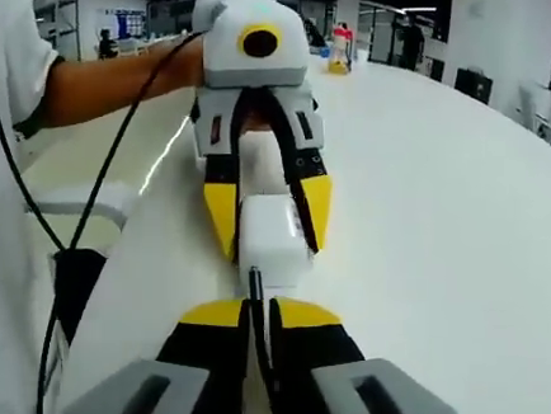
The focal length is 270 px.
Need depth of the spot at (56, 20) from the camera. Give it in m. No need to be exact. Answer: 2.62 meters
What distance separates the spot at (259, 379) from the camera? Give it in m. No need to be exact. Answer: 0.11 meters
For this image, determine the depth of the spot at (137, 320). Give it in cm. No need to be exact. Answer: 13 centimeters
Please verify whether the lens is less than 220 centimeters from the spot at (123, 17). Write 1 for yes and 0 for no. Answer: 0
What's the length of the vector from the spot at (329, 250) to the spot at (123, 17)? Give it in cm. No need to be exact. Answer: 739 centimeters
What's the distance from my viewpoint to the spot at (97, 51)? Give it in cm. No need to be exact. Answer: 415 centimeters
